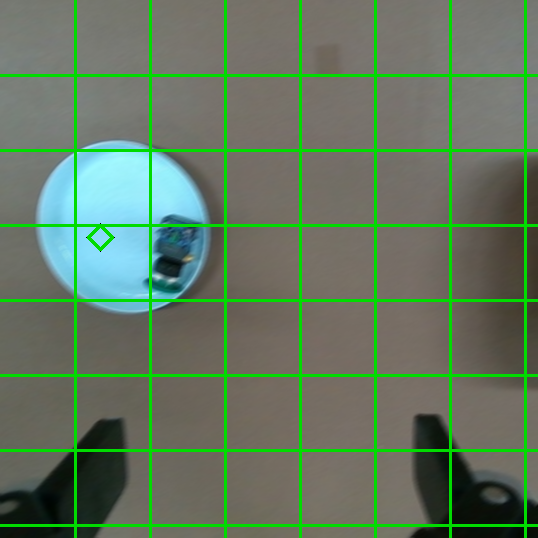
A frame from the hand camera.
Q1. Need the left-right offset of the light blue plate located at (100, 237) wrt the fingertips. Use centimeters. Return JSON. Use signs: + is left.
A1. {"left_cm": 21.4}

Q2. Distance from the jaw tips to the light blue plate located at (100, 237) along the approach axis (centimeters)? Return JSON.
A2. {"result_cm": 37.5}

